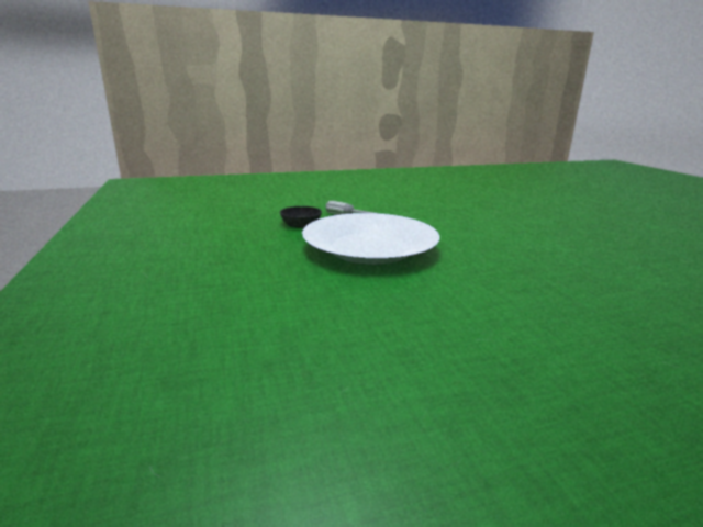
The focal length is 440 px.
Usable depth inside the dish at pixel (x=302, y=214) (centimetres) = 1.4
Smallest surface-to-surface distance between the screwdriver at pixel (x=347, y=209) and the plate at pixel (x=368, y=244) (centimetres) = 2.1
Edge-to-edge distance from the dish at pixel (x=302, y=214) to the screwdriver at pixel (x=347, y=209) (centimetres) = 3.0
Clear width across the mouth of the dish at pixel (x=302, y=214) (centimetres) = 5.0
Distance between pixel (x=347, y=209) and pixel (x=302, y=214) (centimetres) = 6.1
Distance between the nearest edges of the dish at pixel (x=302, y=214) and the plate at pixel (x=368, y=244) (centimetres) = 2.0
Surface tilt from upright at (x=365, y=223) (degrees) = 63
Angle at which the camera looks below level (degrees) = 23
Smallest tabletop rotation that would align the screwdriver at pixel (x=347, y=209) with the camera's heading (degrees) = 60
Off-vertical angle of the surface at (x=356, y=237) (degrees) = 88
